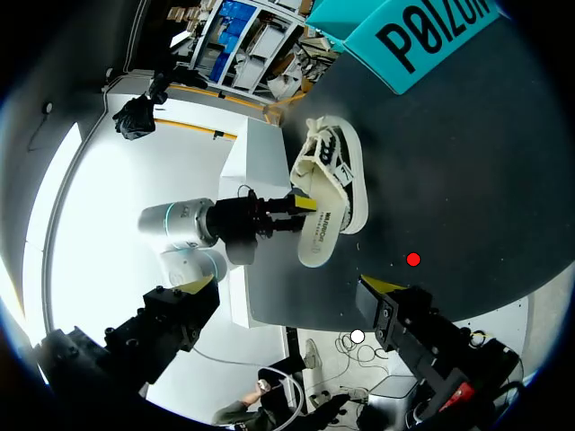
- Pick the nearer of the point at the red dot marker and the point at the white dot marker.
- the point at the red dot marker
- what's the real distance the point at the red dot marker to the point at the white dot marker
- 1179 millimeters
